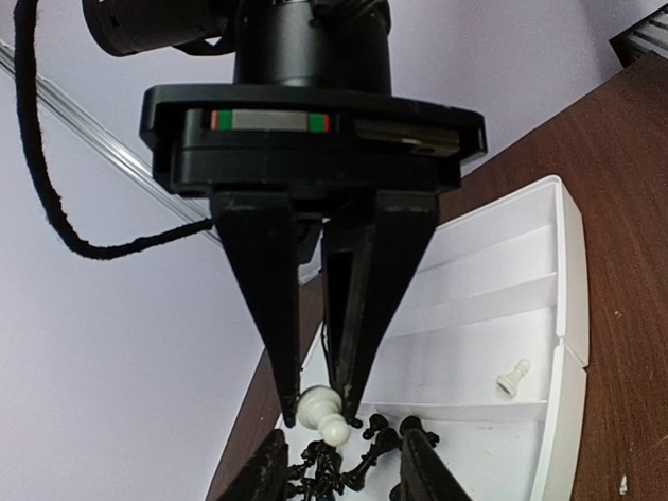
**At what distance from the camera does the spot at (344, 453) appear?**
10.7 in.

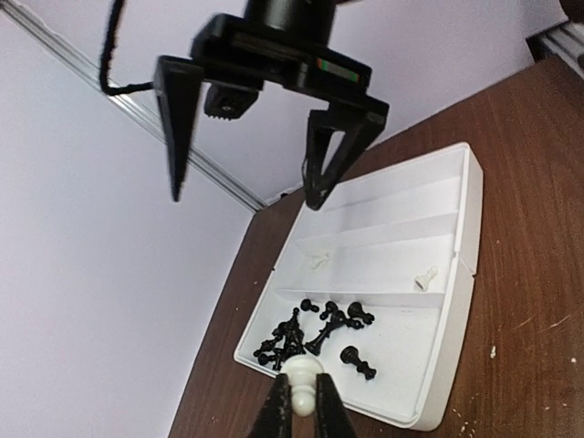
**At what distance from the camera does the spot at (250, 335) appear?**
15.2 in.

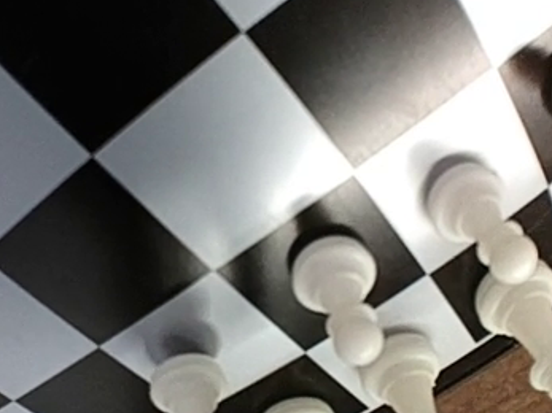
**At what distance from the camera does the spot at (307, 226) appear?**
3.8 in.

